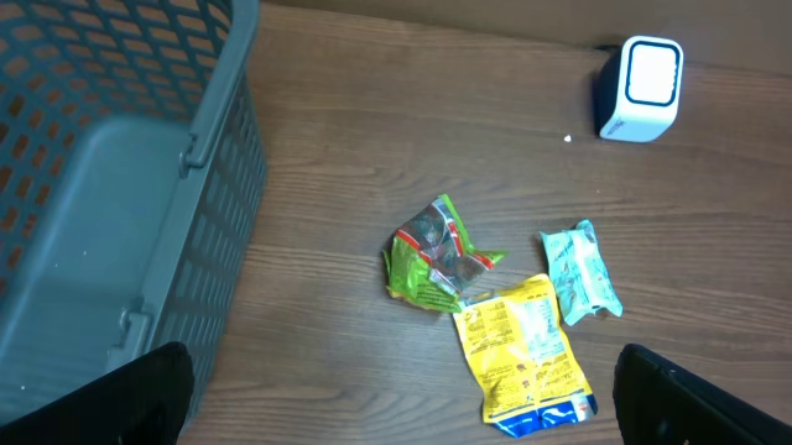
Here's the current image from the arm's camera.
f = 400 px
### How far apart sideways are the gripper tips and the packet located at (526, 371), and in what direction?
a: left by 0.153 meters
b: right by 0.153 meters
b: right by 0.153 meters

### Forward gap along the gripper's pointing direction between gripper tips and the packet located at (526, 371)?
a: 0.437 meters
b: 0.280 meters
b: 0.280 meters

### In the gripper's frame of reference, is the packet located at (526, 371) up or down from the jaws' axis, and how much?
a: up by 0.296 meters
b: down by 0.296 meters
b: down by 0.296 meters

